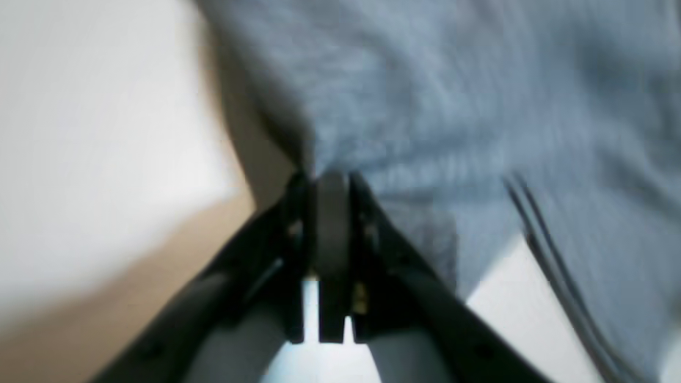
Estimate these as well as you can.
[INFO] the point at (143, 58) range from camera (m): 0.12
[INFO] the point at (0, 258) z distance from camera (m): 0.10
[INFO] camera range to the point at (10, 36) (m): 0.11
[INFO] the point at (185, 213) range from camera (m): 0.12
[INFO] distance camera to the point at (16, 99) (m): 0.11
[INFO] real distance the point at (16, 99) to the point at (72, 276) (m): 0.05
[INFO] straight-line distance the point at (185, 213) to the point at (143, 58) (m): 0.05
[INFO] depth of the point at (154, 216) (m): 0.12
